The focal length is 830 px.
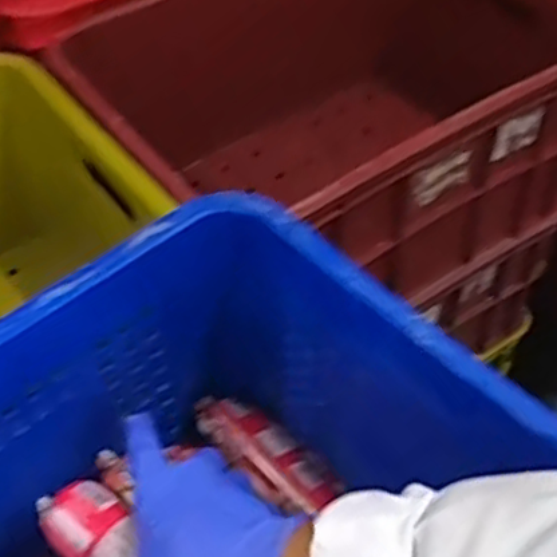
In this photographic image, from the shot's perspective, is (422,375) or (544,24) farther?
(544,24)

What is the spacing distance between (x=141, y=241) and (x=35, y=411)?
12.0cm

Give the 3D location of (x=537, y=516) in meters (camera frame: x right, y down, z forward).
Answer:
(0.098, 0.090, 0.308)

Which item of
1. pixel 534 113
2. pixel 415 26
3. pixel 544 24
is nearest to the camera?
pixel 534 113

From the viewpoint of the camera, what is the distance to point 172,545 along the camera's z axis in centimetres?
40.9

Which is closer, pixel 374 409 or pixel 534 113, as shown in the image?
pixel 374 409

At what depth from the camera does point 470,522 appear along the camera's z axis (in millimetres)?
322

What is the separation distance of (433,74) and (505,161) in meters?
0.287

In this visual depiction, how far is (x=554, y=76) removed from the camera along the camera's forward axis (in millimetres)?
758

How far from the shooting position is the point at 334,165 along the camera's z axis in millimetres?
1086

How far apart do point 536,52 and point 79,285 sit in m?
0.718

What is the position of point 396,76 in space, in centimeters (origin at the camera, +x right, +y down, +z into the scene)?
(16.1, -27.4, 111.5)

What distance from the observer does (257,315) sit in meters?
0.556

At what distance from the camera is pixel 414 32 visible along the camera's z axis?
1064mm

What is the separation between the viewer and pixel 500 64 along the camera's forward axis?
1.021 metres

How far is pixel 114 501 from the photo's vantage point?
1.551 ft

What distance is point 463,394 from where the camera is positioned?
16.89 inches

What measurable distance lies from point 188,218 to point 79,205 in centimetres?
44.5

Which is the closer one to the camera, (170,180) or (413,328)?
(413,328)

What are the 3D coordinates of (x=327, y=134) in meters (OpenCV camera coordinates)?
(0.064, -0.189, 1.078)

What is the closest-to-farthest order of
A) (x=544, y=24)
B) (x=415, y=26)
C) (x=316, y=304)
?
(x=316, y=304), (x=544, y=24), (x=415, y=26)

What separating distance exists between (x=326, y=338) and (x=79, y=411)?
16.1cm

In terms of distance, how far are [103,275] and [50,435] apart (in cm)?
12.0
